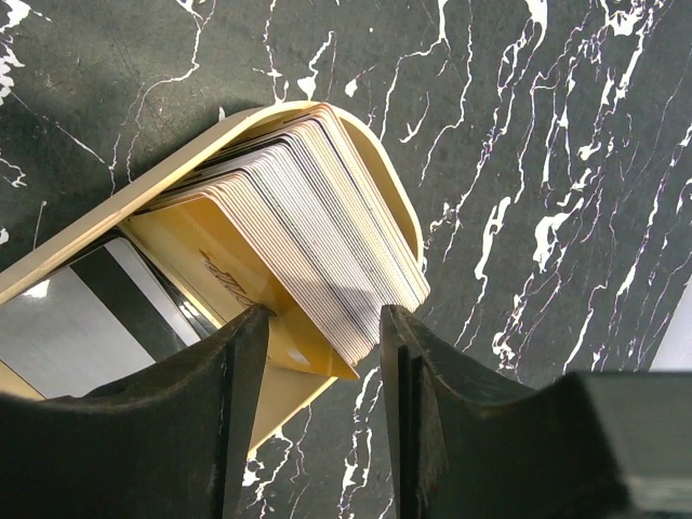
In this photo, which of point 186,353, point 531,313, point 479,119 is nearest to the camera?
point 186,353

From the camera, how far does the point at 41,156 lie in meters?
0.141

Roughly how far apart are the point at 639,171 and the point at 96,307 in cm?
35.9

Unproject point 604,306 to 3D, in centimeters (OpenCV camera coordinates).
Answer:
(21.2, 3.5, 34.6)

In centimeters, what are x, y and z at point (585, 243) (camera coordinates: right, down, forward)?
(17.4, -1.4, 30.8)

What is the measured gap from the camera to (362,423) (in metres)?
0.249

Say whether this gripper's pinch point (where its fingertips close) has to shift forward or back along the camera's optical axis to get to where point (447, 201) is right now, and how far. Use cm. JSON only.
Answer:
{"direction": "forward", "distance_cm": 8.3}

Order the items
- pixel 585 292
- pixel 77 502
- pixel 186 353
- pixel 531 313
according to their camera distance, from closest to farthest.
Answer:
pixel 77 502
pixel 186 353
pixel 531 313
pixel 585 292

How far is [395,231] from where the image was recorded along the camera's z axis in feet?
0.504

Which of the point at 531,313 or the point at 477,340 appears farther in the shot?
the point at 531,313

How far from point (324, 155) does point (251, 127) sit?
0.089ft

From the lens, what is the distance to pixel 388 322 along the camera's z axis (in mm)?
132

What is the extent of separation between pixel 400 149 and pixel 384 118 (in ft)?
0.058

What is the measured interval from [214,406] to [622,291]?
0.374m

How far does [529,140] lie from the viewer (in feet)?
0.818

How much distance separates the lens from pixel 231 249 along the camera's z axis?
0.433 feet

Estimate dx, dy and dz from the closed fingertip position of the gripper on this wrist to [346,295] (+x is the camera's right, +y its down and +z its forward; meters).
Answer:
(0.008, -0.006, 0.000)

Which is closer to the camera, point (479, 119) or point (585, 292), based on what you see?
point (479, 119)

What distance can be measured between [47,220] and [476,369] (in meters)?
0.149

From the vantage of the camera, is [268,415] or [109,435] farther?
[268,415]

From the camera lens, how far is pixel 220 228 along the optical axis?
127 mm

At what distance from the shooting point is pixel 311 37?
0.173 m

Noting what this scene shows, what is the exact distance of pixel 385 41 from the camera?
189 mm

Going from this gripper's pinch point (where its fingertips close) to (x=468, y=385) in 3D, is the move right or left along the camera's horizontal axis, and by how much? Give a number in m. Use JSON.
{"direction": "right", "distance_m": 0.030}

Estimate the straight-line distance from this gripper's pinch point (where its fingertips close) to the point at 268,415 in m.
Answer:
0.054

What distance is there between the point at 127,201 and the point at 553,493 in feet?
0.401

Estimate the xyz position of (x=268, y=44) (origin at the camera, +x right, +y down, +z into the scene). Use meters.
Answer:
(-0.031, -0.086, 0.166)
